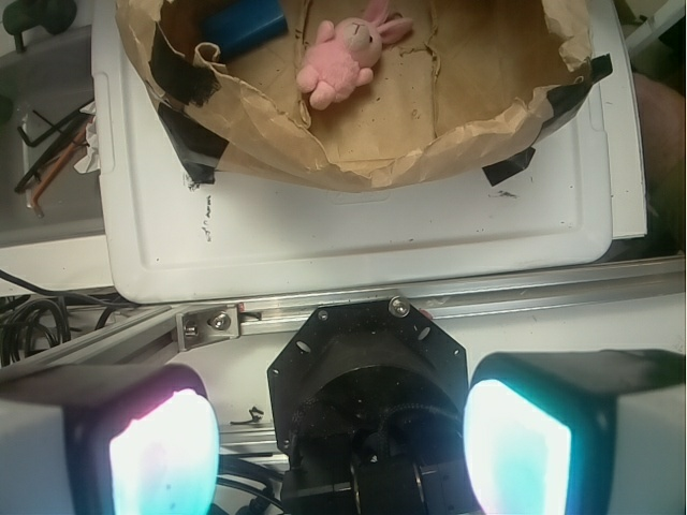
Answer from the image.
[request] Camera distance of the spot at pixel (250, 383) (millimeters)?
[reply] approximately 309 millimeters
[request] Point to an aluminium rail.
[reply] (515, 299)
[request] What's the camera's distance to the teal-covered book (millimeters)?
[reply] not in this picture
[request] Along the viewing direction, how far away is the pink bunny (millimeters)?
[reply] approximately 248 millimeters
